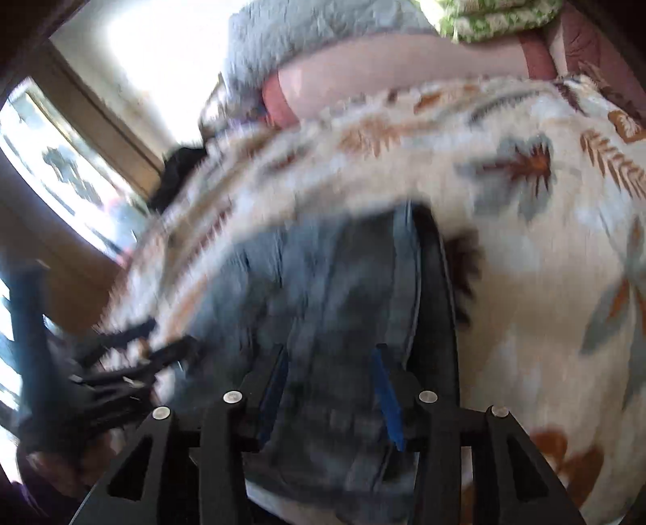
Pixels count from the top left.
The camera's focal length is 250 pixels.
Q1. Checking: how far is the surface at column 426, row 215 from my camera right now? Answer in a sentence.
A1. The surface at column 426, row 215 sits 149 mm from the camera.

Q2. Say the depth of the surface at column 143, row 227. Answer in a sentence.
A2. From the lens, the surface at column 143, row 227 is about 1003 mm away.

Q3. What is the distance between the camera and the surface at column 317, row 89? Answer in a sentence.
A3. Measured from the camera, the surface at column 317, row 89 is 478 mm away.

Q4. If I'm looking through this camera, how far away is the surface at column 329, row 392? Answer in a sentence.
A4. The surface at column 329, row 392 lies at roughly 123 mm from the camera.

Q5. camera to the surface at column 131, row 353 distance pls
Answer in a sentence.
A5. From the look of it, the surface at column 131, row 353 is 345 mm from the camera.

Q6. Between the surface at column 143, row 227 and the surface at column 426, row 215, what's the distance? Answer in a sentence.
A6. Taking depth into account, the surface at column 143, row 227 and the surface at column 426, row 215 are 1355 mm apart.

Q7. What's the distance to the surface at column 479, row 383 from the camera position? Answer in a sentence.
A7. The surface at column 479, row 383 lies at roughly 121 mm from the camera.

Q8. what is distance of the surface at column 431, row 320 to the camera
Answer in a sentence.
A8. From the viewpoint of this photo, the surface at column 431, row 320 is 126 mm away.

